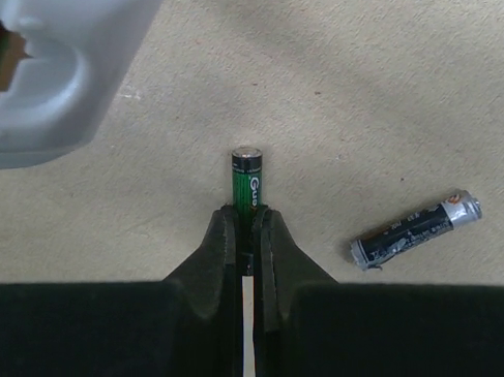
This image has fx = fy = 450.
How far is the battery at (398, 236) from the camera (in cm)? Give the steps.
Real size ≈ 4.4 cm
Opposite edges: (353, 258), (477, 200)
Size in the image = √((477 − 353)² + (258 − 200)²) = 137 px
Distance from the camera = focal length × real size / size in the image = 450 × 4.4 / 137 = 14.5 cm
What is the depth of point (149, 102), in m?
0.15
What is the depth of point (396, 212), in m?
0.15
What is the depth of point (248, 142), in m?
0.15
